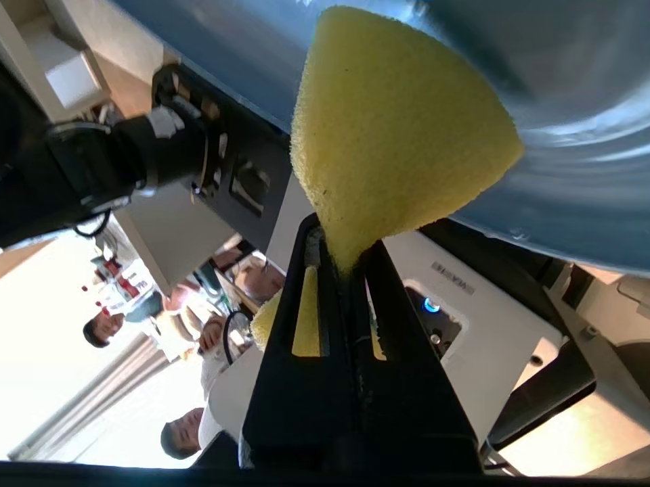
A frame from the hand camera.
Q1. How much distance separates the camera from the point at <224, 418>? Use a full sentence.
A1. The picture puts the point at <224, 418> at a depth of 23 cm.

Q2. If I'm looking through this camera, how far away is the point at <154, 274>? Use a full sentence.
A2. Along the camera's viewing axis, the point at <154, 274> is 157 cm out.

Q3. How far away does the point at <99, 164> sit from the point where this was shot? Use a full sentence.
A3. The camera's distance to the point at <99, 164> comes out to 40 cm.

Q4. Which one is closer up, the point at <68, 311> or the point at <122, 81>? Use a full sentence.
A4. In the comparison between the point at <68, 311> and the point at <122, 81>, the closer to the camera is the point at <122, 81>.

Q5. Which has more distance from the camera: the point at <113, 450> or the point at <87, 212>? Use a full sentence.
A5. Comparing the point at <113, 450> and the point at <87, 212>, the more distant object is the point at <113, 450>.

